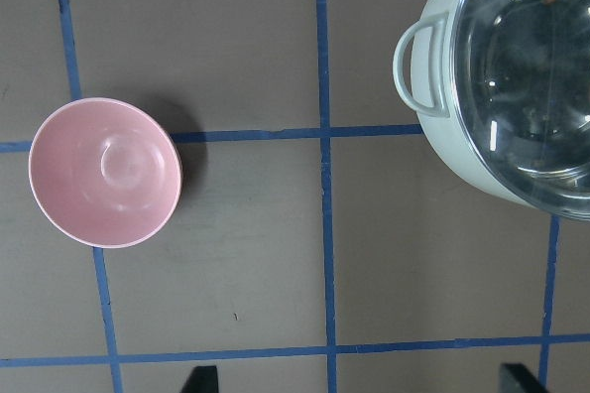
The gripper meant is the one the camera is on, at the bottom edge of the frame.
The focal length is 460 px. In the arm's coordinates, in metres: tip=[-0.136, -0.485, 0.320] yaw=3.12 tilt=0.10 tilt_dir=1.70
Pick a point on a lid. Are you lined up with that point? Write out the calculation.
Lid: at (542, 124)
Spot straight below the gripper: (327, 205)
Offset right in the image: about 0.193 m
Offset up in the image: about 0.081 m
Image right, in the arm's axes = (cos(yaw), sin(yaw)) = (cos(3.12), sin(3.12)) = (-1.000, 0.022)
Image up, in the arm's axes = (-sin(yaw), cos(yaw)) = (-0.022, -1.000)
Move = offset right * image right + offset up * image up = 0.193 * (-1.000, 0.022) + 0.081 * (-0.022, -1.000) = (-0.195, -0.077) m
New position = tip + move = (-0.136, -0.485) + (-0.195, -0.077) = (-0.331, -0.562) m
Distance to move = sqrt((-0.195)^2 + (-0.077)^2) = 0.210 m
Lined up (within 0.02 m)? 0.210 >= 0.02, so no
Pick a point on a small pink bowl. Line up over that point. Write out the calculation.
Small pink bowl: at (104, 165)
Spot straight below the gripper: (327, 205)
Offset right in the image: about -0.220 m
Offset up in the image: about 0.044 m
Image right, in the arm's axes = (cos(yaw), sin(yaw)) = (cos(3.12), sin(3.12)) = (-1.000, 0.022)
Image up, in the arm's axes = (-sin(yaw), cos(yaw)) = (-0.022, -1.000)
Move = offset right * image right + offset up * image up = -0.220 * (-1.000, 0.022) + 0.044 * (-0.022, -1.000) = (0.219, -0.049) m
New position = tip + move = (-0.136, -0.485) + (0.219, -0.049) = (0.083, -0.534) m
Distance to move = sqrt(0.219^2 + (-0.049)^2) = 0.224 m
Already lined up (within 0.02 m)? 0.224 >= 0.02, so no
